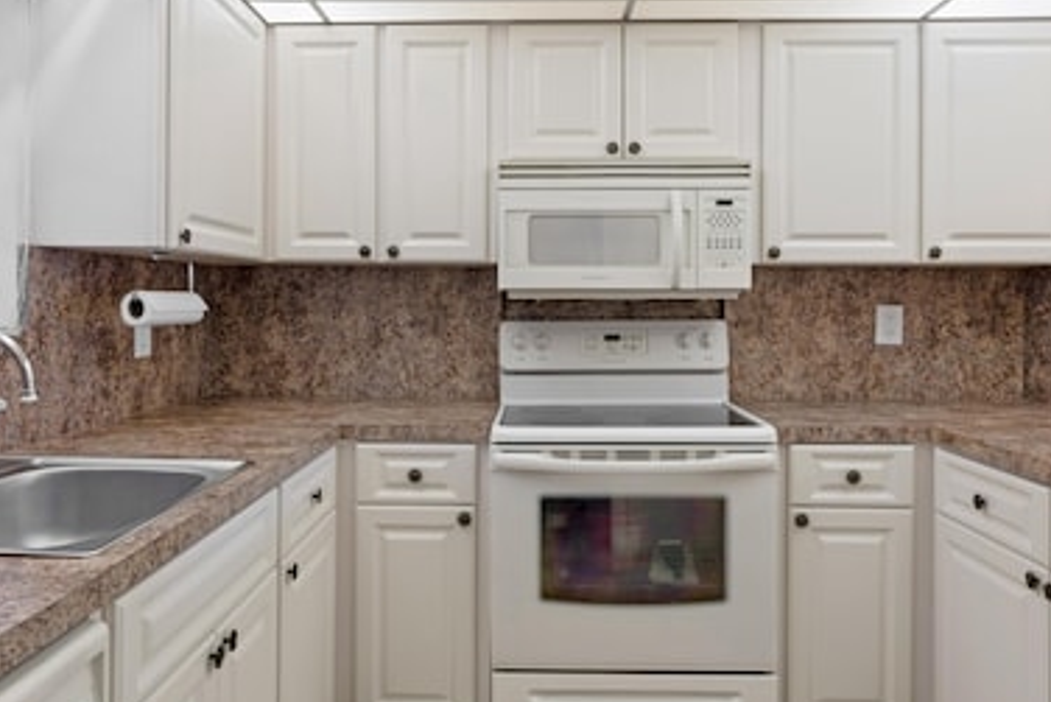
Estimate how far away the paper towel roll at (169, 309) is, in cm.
200.0
